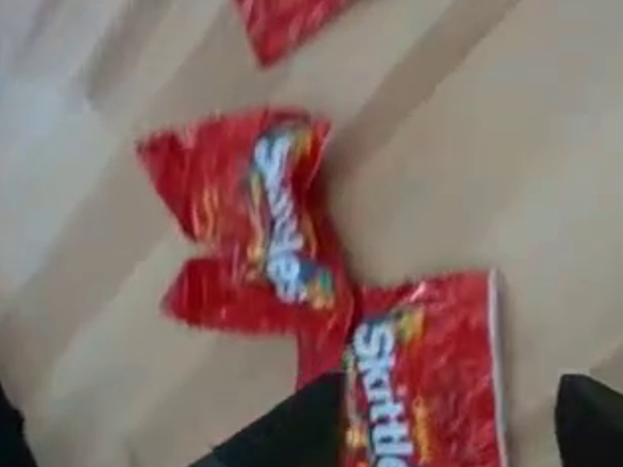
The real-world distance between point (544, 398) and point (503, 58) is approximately 4.1 in.
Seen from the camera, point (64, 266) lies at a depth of 12.1 in.
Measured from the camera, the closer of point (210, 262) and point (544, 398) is point (544, 398).
